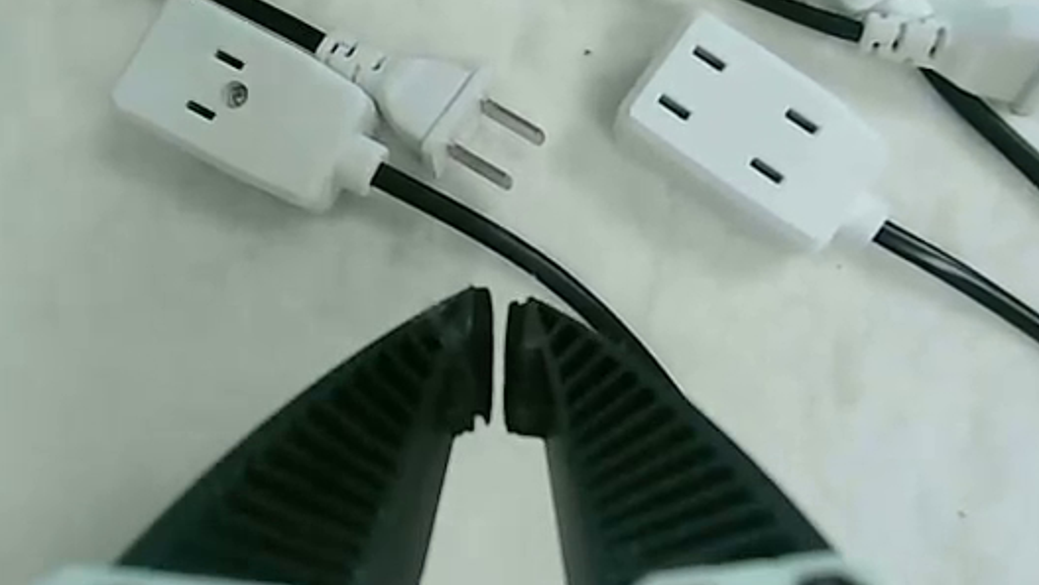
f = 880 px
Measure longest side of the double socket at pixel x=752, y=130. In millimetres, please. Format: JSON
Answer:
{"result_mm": 57}
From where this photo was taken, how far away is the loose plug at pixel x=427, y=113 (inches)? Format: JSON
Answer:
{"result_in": 7.6}
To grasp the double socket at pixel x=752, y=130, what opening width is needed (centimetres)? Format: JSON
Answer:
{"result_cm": 3.0}
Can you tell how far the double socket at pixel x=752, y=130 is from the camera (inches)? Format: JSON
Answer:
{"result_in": 7.0}
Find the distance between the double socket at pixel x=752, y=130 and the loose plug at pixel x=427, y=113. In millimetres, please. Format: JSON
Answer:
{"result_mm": 69}
